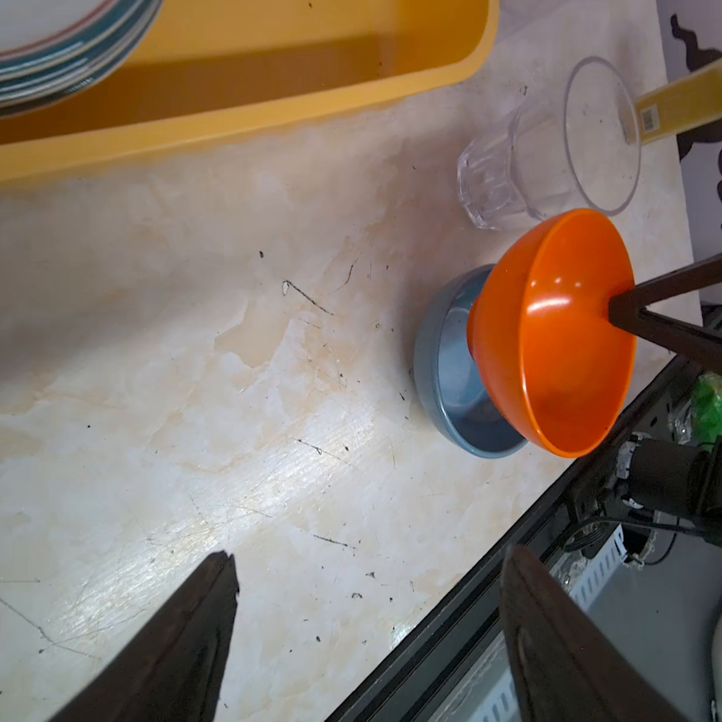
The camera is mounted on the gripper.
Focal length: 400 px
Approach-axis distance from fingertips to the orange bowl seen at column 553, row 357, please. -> Approx. 5.8 in
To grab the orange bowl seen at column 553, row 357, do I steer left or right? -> Right
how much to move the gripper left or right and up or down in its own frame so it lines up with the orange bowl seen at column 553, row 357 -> Right 4.5 in, down 1.0 in
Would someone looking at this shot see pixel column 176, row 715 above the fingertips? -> No
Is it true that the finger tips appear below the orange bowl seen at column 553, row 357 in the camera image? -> Yes
